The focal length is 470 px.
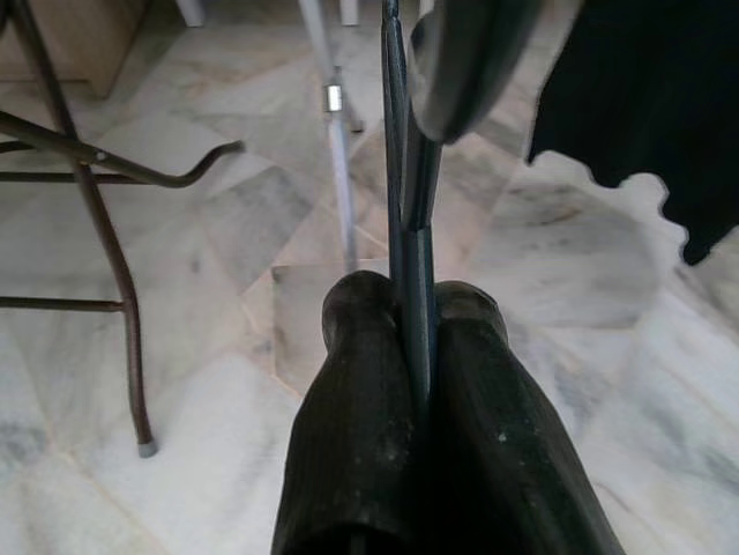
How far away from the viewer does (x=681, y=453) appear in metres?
0.709

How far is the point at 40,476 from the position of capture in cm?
71.9

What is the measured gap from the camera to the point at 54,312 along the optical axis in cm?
84.7

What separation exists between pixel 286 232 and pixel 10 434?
1.831 feet

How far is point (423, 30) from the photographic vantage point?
53 millimetres

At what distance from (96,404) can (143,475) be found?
0.152 m

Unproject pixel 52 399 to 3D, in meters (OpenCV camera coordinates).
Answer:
(-0.534, 0.199, 0.774)

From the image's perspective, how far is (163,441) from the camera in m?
0.736

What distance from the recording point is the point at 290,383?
77.4 centimetres

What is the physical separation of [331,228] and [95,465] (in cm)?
55.4

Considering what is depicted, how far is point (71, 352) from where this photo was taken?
81.2 cm

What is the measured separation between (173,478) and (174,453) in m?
0.035

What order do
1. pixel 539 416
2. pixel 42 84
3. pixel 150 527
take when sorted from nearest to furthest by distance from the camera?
1. pixel 539 416
2. pixel 42 84
3. pixel 150 527

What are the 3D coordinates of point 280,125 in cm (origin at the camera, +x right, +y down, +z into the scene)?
(-20.9, -34.2, 104.2)

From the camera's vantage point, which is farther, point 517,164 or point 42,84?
point 517,164

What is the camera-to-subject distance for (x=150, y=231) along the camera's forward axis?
3.006 ft

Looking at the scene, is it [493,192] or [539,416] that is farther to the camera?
[493,192]

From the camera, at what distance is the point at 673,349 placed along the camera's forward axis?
78.9cm

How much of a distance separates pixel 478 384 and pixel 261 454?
2.397 feet

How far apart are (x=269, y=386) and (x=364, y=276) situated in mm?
726

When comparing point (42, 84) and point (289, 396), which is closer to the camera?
point (42, 84)

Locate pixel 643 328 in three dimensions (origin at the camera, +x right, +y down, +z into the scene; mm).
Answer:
(467, 86, 808)

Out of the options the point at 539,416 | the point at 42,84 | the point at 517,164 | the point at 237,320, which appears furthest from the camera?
the point at 517,164
